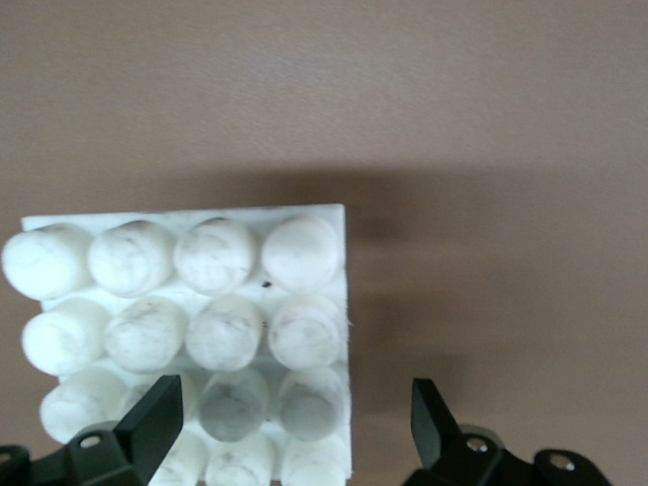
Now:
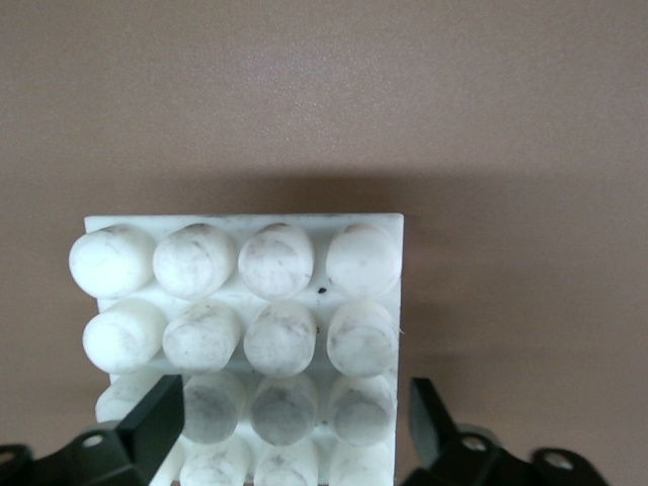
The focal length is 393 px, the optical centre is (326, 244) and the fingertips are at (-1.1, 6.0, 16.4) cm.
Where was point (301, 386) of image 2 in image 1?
[248, 382]
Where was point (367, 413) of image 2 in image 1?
[312, 406]
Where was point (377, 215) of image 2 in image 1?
[316, 206]
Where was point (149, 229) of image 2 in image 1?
[88, 227]
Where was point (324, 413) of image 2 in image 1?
[272, 408]
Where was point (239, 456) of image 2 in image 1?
[191, 454]
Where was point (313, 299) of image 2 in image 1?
[257, 293]
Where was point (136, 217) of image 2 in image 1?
[75, 216]
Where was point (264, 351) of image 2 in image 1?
[205, 347]
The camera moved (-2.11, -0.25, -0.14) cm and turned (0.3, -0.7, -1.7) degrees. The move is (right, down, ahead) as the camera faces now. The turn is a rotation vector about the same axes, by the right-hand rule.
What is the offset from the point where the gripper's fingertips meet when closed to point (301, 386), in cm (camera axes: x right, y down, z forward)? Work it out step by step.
Same point in image 1: (248, 382)
Lens distortion: small
Without the rotation = (248, 382) rotated by (-0.3, 0.7, 1.7) degrees = (249, 382)
Shift in x = 249 - 301 = -52 px
Pixels from centre = 249 - 326 = -77 px
Depth = (focal length × move right - pixels from centre × move ahead) / shift = (393 × (-2.11) - (-77) × (-0.14)) / (-52) = (-829.23 - 10.78) / (-52) = -840.01 / (-52) = 16.2 cm
Right of the camera = (x - centre x) × depth / focal length = (301 - 326) × 16.2 / 393 = -1.0 cm
Down from the camera = (y - centre y) × depth / focal length = (386 - 244) × 16.2 / 393 = 5.9 cm
Offset = (right, down, depth) - fingertips = (-1.0, 5.9, 16.2) - (-1.1, 6.0, 16.4) = (0.1, -0.1, -0.2) cm
Between the fingers? yes
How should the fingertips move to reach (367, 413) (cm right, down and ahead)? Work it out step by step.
Same point in image 1: (312, 406)
Lens distortion: small
Without the rotation = (312, 406) rotated by (-0.3, 0.7, 1.7) degrees = (312, 408)
Shift in x = 312 - 367 = -55 px
Pixels from centre = 312 - 326 = -14 px
Depth = (focal length × move right - pixels from centre × move ahead) / shift = (393 × (-2.11) - (-14) × (-0.14)) / (-55) = (-829.23 - 1.96) / (-55) = -831.19 / (-55) = 15.1 cm
Right of the camera = (x - centre x) × depth / focal length = (367 - 326) × 15.1 / 393 = 1.6 cm
Down from the camera = (y - centre y) × depth / focal length = (413 - 244) × 15.1 / 393 = 6.5 cm
Offset = (right, down, depth) - fingertips = (1.6, 6.5, 15.1) - (-1.1, 6.0, 16.4) = (2.7, 0.5, -1.3) cm
Between the fingers? maybe
